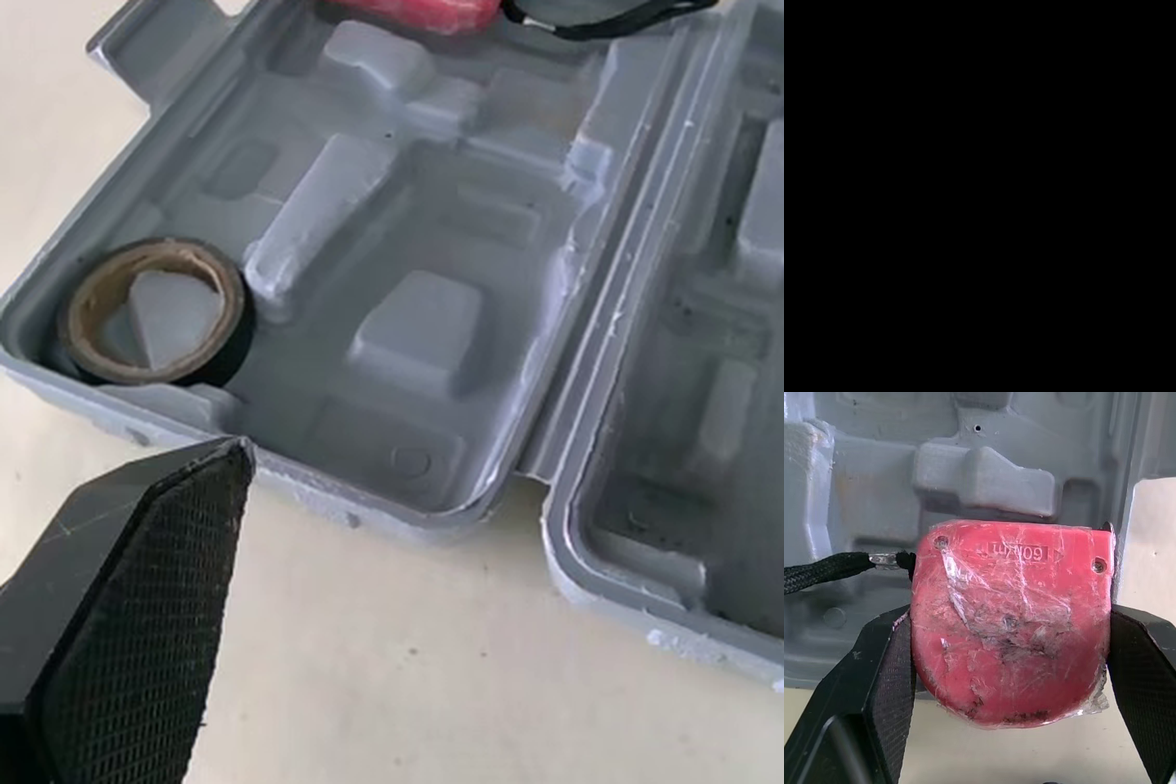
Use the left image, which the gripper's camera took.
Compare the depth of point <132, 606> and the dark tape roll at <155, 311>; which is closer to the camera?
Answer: point <132, 606>
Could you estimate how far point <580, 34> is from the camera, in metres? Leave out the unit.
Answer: 0.240
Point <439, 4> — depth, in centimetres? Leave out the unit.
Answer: 23.1
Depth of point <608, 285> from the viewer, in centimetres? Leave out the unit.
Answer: 18.4
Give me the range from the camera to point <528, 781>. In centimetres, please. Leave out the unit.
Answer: 14.9
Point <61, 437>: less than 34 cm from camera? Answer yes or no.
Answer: yes
